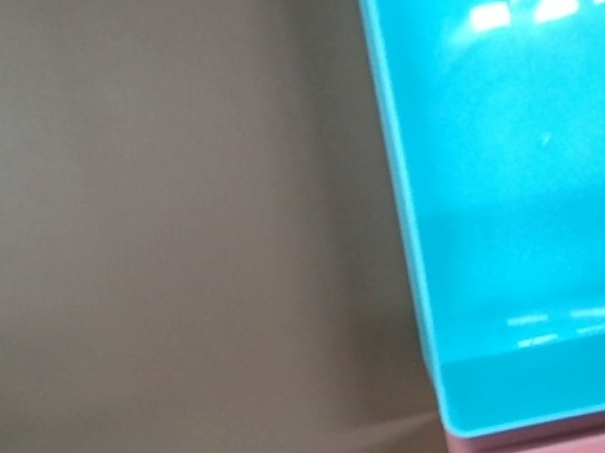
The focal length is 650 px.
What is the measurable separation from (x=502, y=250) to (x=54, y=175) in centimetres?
33.5

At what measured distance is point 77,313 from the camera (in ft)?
1.577

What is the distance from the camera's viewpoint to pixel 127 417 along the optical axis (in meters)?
0.490

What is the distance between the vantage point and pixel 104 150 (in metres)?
0.468

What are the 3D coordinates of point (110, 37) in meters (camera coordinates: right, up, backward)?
(-0.137, 0.135, -0.459)

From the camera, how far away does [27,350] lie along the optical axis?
48.3cm

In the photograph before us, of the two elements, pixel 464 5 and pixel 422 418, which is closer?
pixel 464 5

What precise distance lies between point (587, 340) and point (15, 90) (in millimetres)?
459

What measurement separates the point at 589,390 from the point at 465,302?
10.8 centimetres

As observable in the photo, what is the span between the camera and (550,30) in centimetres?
46.3

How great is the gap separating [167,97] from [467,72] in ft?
0.703

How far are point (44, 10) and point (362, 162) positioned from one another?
0.252 metres

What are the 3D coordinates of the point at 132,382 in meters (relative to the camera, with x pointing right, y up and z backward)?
(-0.131, -0.120, -0.487)

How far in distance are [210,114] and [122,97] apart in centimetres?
6.5

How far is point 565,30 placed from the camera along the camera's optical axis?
18.25 inches

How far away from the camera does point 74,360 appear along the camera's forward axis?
0.484 metres

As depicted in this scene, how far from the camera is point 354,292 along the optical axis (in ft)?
1.580

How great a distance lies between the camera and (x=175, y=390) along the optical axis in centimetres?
48.8

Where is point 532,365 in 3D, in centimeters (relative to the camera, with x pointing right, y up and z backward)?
(16.3, -9.9, -45.9)
